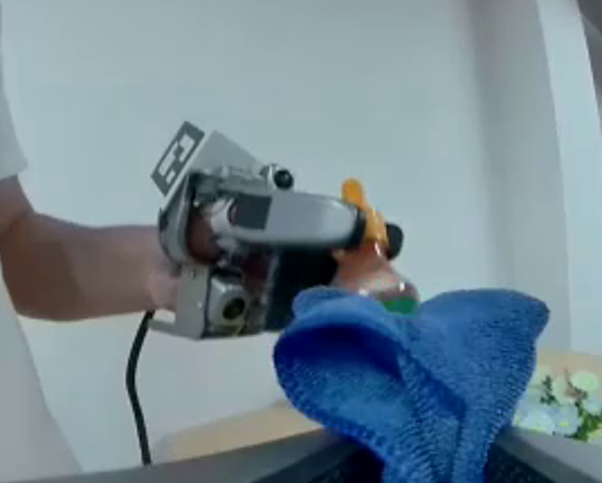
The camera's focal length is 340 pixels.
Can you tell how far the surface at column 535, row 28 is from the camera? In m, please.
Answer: 1.022 m
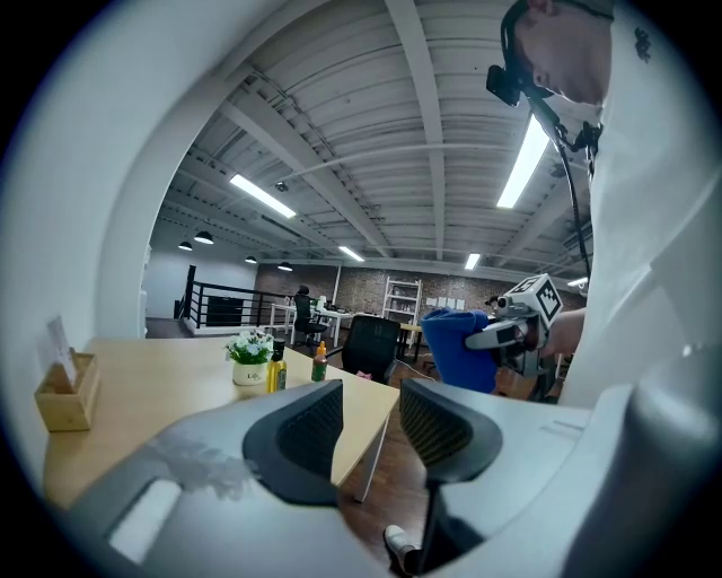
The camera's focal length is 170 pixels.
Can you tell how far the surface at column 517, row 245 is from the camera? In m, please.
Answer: 2.772 m
